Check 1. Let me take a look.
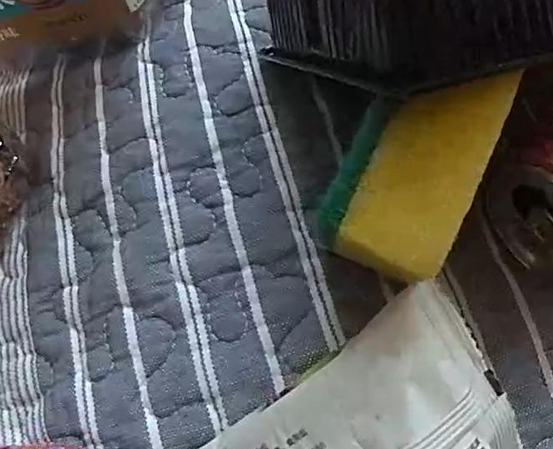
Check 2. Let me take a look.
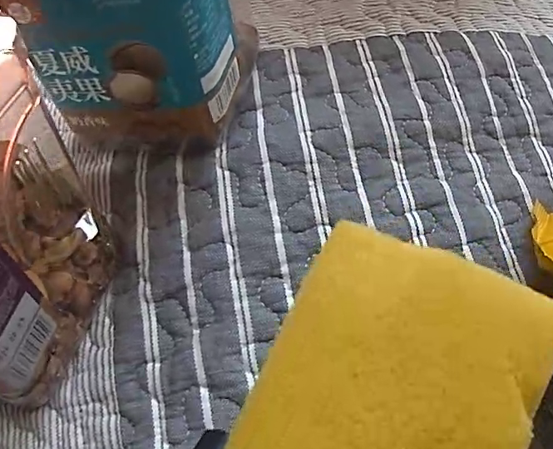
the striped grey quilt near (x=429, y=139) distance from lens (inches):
10.3
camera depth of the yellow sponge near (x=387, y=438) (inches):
3.4
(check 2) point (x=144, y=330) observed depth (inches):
8.7
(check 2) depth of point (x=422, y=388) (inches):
3.5
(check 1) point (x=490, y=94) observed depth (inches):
4.7
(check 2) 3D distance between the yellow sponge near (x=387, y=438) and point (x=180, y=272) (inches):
6.3
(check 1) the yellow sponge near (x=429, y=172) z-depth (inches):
4.7
